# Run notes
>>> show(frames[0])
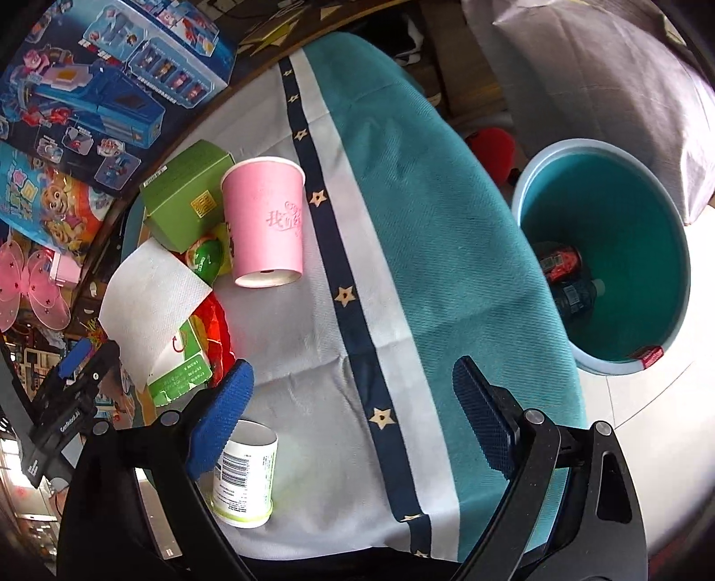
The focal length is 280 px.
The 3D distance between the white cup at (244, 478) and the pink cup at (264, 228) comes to 7.1 in.
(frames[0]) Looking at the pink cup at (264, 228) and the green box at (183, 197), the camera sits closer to the pink cup.
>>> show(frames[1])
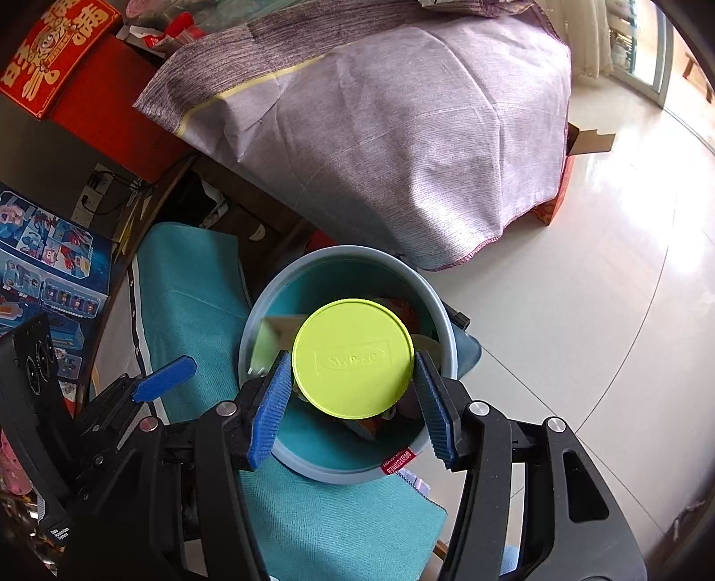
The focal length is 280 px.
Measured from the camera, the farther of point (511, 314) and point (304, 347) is point (511, 314).
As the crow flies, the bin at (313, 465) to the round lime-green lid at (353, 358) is 7.2 in.
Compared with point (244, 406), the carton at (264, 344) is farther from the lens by 8.6 in.
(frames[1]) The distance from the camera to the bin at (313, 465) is 8.9 in.
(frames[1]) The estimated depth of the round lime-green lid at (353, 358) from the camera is 4.6 in.
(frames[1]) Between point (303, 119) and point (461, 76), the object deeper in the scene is point (303, 119).
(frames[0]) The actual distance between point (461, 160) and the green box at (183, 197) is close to 9.4 in.
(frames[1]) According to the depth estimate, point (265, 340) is 11.8 in from the camera.
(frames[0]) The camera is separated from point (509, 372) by 5.6 in.
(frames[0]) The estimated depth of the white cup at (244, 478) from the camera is 6.0 in.
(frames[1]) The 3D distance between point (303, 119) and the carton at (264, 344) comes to 11.2 in.
